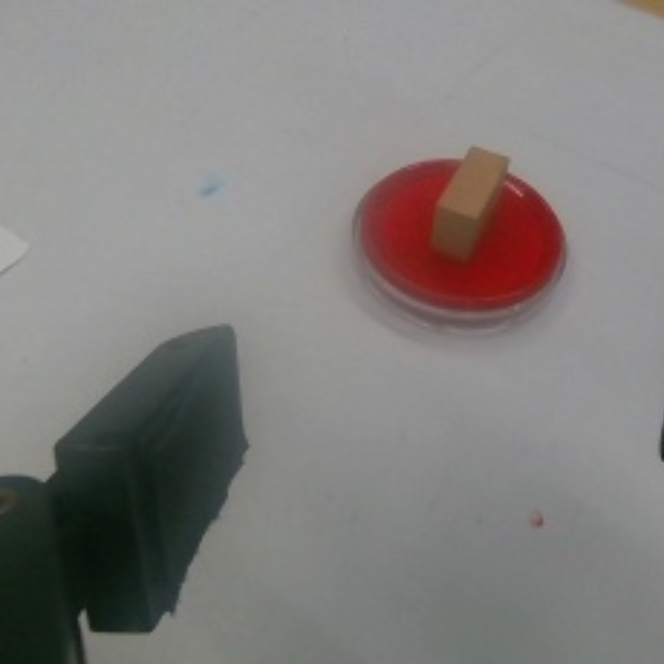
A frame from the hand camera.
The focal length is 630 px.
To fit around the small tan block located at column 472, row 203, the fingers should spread 0.017 m.
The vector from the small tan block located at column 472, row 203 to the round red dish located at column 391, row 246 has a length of 0.035 m.
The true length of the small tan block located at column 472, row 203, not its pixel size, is 0.041 m.
